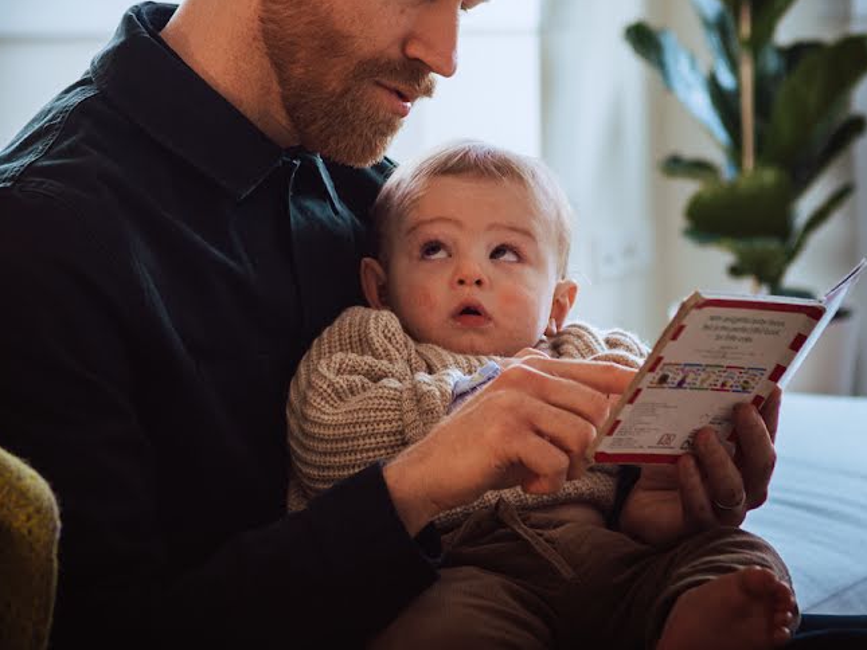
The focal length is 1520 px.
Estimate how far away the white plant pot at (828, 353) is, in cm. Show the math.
Endpoints: (840, 311), (840, 395)
Physical size ~ 19.0 cm
Size in pixels = 395 - 311 = 84 px
Distance from the camera = focal length * physical size / size in pixels = 1520 * 19.0 / 84 = 343.8 cm
